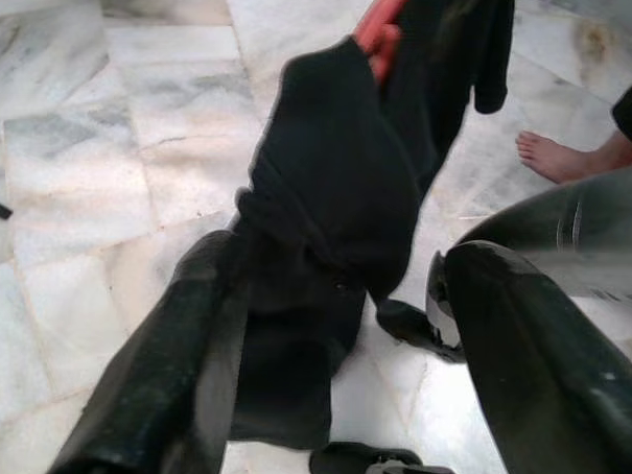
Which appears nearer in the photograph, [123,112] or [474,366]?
[474,366]

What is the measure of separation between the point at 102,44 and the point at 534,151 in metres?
1.05

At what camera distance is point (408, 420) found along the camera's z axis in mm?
738

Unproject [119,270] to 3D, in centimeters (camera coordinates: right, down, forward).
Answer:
(-37.8, 6.5, 81.3)

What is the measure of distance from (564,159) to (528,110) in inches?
7.09

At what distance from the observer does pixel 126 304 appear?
0.79 m

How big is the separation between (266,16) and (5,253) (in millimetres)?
809

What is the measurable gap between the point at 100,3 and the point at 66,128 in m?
0.37

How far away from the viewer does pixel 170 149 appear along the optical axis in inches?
36.15

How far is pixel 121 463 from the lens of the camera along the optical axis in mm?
66

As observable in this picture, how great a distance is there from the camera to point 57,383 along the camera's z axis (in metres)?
0.73

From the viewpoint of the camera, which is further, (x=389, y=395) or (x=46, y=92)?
(x=46, y=92)

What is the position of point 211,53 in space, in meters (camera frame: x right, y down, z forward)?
(-0.253, -0.445, 1.020)

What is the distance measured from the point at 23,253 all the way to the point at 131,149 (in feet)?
0.96

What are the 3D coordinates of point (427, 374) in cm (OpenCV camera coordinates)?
(20.5, 25.1, 77.0)

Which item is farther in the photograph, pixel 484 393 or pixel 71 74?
pixel 71 74

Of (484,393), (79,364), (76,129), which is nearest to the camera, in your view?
(484,393)

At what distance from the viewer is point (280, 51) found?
1.04 metres

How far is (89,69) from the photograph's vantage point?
0.98 metres

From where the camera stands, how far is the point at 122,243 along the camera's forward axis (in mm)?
832

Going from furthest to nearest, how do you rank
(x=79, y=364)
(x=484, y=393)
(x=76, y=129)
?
(x=76, y=129) > (x=79, y=364) > (x=484, y=393)

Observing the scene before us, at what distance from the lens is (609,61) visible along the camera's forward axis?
111.3 cm

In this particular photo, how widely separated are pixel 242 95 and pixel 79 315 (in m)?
0.58
